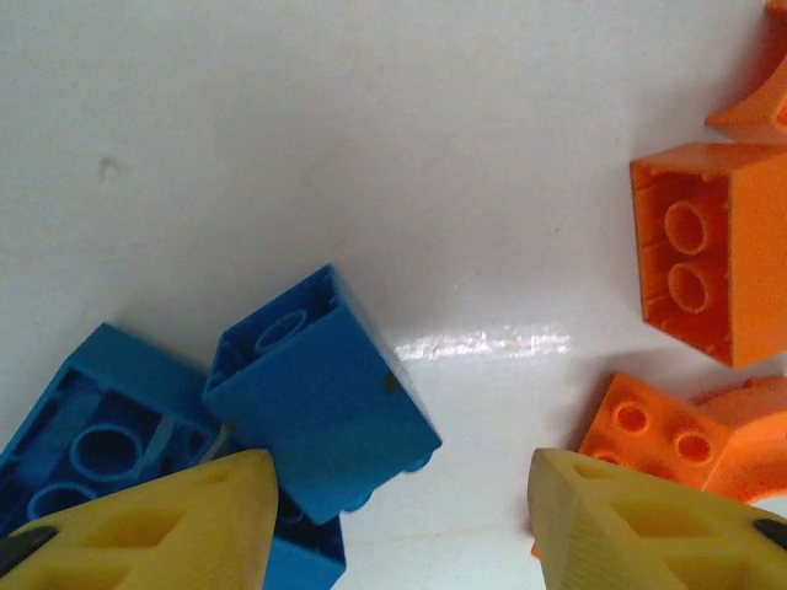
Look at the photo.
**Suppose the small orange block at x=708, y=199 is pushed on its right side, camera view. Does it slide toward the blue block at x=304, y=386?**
yes

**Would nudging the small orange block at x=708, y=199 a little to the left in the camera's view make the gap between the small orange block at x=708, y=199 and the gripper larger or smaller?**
smaller

